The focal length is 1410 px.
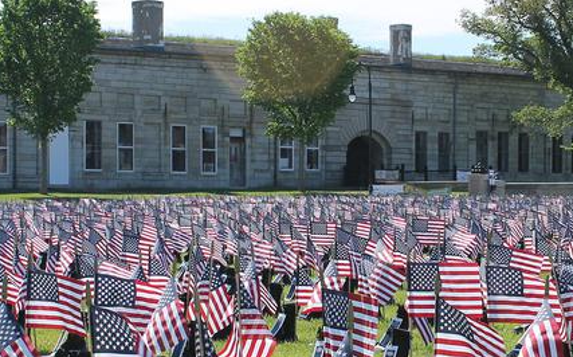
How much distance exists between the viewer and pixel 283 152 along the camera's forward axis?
62.7 m

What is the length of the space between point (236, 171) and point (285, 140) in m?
2.59

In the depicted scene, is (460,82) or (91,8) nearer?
(91,8)

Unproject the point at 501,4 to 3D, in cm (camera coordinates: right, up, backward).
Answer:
(906, 735, -5951)

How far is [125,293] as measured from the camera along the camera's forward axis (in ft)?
37.1

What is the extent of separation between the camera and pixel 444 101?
67206 millimetres

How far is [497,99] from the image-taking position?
69.6 metres

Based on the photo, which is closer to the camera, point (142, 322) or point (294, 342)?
point (142, 322)

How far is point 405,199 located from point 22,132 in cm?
2190

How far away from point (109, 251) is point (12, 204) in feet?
53.6

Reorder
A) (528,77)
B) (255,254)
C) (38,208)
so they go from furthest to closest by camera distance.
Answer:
(528,77) → (38,208) → (255,254)

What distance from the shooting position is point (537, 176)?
7176 cm

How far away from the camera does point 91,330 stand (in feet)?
24.5

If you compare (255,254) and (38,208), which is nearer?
(255,254)

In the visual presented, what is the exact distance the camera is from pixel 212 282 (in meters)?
12.8

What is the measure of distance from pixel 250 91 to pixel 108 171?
21.5 ft

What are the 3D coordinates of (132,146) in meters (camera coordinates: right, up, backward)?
(-6.22, 1.27, -58.16)

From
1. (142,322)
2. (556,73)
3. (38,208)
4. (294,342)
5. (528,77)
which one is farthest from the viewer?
(528,77)

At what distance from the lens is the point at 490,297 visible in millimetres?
11596

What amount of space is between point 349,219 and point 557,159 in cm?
4862

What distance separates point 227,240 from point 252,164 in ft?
137

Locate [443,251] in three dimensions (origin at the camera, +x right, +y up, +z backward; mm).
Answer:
(1874, -873, -16818)

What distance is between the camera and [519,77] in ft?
231
